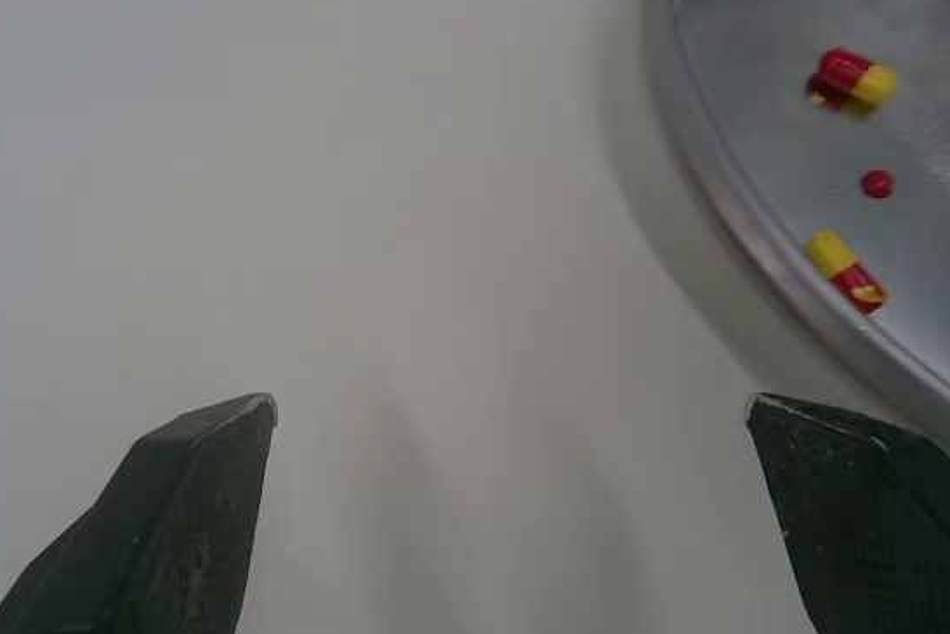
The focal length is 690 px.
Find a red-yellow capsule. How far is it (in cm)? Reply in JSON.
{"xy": [827, 250], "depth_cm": 14.5}
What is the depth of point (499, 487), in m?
0.139
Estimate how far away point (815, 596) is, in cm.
8.4
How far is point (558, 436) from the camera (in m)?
0.141
